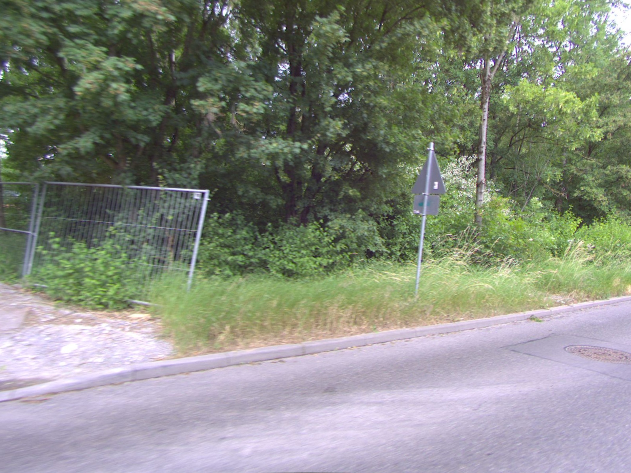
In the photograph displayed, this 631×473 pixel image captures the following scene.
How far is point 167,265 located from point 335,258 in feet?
12.5

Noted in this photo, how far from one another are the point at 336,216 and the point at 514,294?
3923 millimetres

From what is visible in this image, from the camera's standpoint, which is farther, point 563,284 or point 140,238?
point 563,284

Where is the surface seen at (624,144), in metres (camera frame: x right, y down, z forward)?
(17.63, -5.08, 22.47)

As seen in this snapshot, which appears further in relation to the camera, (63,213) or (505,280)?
(63,213)

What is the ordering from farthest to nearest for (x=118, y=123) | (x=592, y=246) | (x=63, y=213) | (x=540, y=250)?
(x=592, y=246)
(x=540, y=250)
(x=63, y=213)
(x=118, y=123)

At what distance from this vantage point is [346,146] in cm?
866

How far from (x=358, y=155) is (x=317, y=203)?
1.34m

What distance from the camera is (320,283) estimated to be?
6.18 meters

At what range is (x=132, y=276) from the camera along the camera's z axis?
637 centimetres

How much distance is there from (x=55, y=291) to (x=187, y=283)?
239cm

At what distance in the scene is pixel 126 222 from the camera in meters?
6.93

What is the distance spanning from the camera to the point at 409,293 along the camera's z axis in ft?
22.8

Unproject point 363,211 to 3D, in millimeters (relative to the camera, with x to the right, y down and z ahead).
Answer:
(1176, -609, 9700)

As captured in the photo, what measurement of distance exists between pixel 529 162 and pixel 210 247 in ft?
77.1

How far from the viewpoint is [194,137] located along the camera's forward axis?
6899 millimetres

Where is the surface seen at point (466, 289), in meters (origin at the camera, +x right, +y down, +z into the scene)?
(2.97, 1.01, 7.67)

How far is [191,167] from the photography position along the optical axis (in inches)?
269

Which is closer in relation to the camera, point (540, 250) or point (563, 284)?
point (563, 284)

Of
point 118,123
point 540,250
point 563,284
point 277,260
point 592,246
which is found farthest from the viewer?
point 592,246

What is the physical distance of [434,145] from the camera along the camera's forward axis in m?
8.43

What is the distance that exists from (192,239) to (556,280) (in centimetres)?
934

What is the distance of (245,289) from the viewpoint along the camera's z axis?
5420 mm
